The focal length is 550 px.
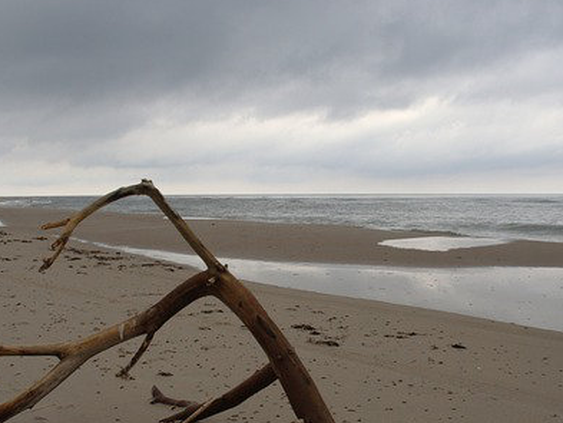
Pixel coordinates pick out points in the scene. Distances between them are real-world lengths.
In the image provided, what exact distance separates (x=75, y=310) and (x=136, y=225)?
21896 millimetres

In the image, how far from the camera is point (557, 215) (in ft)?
140

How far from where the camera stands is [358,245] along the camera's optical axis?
21.7 meters

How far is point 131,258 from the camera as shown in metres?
16.1

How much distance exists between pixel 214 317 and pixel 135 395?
3.56 meters

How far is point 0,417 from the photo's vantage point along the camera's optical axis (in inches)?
147

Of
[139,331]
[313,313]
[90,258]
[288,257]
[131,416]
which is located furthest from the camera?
[288,257]

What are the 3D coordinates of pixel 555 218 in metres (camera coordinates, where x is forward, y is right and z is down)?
(39.18, 18.74, 0.59)

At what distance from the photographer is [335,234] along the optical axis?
85.0 ft

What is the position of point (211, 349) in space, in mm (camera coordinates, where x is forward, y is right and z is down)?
(6878, -901, 1767)

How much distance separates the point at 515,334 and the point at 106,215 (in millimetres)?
35342

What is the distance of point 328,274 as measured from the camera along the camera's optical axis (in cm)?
1496

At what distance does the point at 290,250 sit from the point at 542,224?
1948cm

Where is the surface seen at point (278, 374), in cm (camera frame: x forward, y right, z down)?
(361, -2, 110)

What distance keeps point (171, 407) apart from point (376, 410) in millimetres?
1900

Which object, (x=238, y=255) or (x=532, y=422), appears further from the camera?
(x=238, y=255)

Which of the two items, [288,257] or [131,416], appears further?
[288,257]

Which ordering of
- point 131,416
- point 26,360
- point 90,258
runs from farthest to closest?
point 90,258 > point 26,360 > point 131,416

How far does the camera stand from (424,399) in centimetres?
546

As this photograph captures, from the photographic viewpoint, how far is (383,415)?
16.3ft

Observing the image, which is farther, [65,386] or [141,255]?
[141,255]

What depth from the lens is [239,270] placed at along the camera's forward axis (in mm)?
15282

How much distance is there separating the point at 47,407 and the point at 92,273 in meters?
8.14
